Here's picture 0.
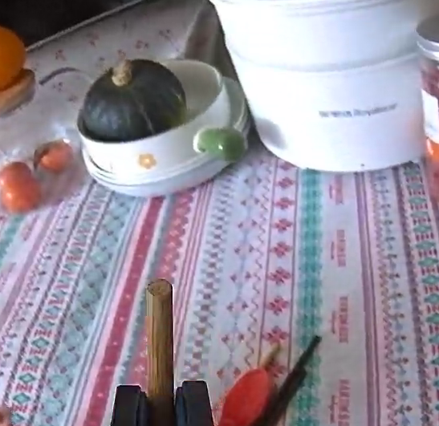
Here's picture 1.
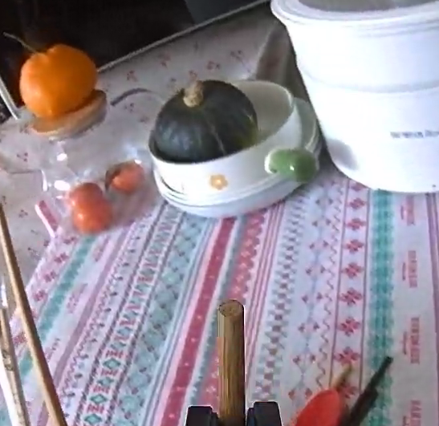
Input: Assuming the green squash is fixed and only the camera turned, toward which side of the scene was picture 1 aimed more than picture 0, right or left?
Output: left
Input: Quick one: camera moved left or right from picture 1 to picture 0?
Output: right
